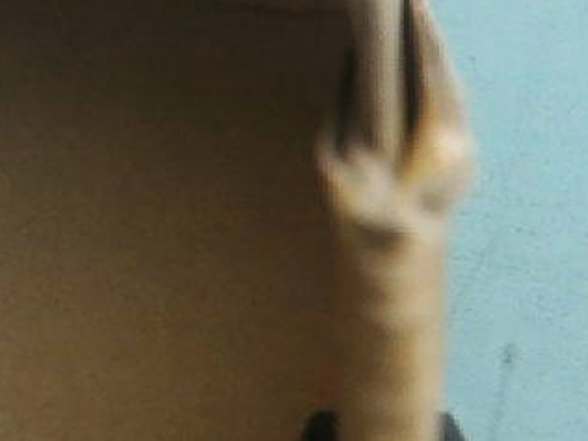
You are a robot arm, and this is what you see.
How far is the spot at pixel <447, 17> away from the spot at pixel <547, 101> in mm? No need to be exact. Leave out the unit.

65

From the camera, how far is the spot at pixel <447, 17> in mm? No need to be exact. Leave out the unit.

450

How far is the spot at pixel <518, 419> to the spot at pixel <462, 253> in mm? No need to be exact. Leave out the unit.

78

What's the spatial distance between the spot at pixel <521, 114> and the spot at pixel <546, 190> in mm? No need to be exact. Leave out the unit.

40

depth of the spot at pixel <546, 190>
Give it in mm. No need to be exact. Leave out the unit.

424

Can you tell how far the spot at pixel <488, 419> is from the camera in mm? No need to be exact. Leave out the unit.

393

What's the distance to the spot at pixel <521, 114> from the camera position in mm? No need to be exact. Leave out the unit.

435

